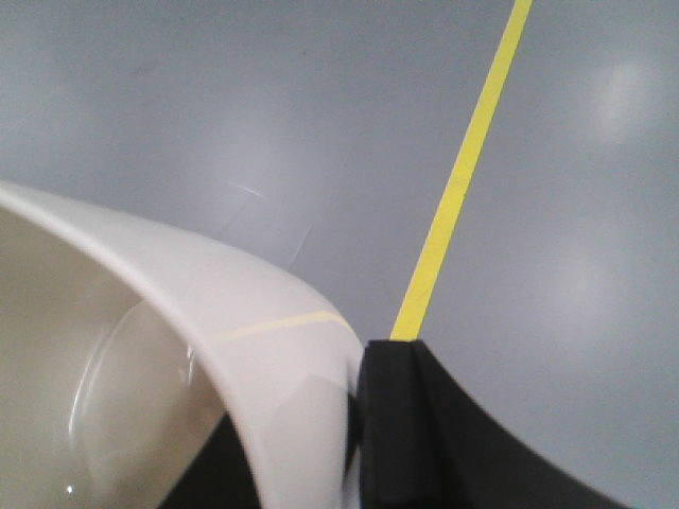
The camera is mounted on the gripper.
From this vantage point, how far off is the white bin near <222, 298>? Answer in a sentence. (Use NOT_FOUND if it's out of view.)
The estimated depth of the white bin near <222, 298> from the camera is 4 inches.

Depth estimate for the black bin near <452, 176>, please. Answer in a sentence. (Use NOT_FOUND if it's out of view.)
NOT_FOUND

